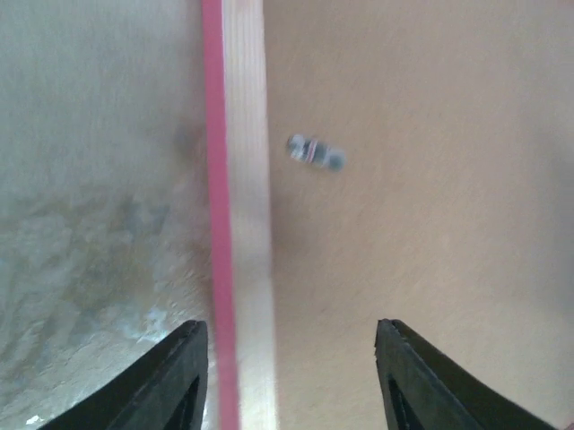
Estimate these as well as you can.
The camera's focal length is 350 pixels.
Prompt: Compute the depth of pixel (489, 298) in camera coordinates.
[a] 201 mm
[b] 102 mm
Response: [a] 201 mm

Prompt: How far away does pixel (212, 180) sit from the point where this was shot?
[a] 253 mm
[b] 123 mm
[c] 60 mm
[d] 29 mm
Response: [b] 123 mm

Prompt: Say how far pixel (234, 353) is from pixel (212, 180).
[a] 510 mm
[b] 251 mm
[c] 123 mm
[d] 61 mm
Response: [d] 61 mm

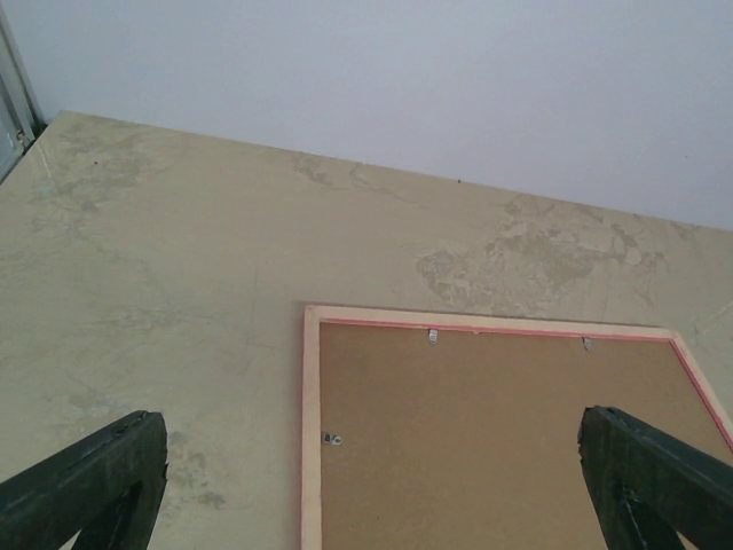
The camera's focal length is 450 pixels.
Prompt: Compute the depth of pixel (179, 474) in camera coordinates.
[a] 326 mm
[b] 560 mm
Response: [a] 326 mm

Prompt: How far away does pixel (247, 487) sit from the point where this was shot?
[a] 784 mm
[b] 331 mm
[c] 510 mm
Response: [b] 331 mm

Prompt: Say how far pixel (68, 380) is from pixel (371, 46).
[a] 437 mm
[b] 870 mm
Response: [a] 437 mm

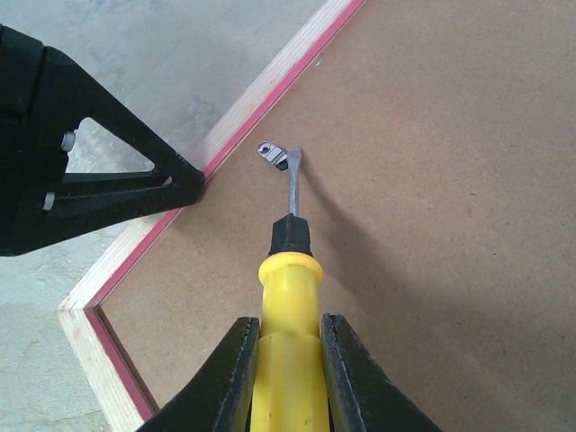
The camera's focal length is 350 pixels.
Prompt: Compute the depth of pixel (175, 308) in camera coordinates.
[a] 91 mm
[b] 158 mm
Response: [b] 158 mm

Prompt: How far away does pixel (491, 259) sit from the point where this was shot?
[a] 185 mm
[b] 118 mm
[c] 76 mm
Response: [b] 118 mm

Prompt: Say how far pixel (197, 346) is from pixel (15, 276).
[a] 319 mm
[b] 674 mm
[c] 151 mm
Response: [c] 151 mm

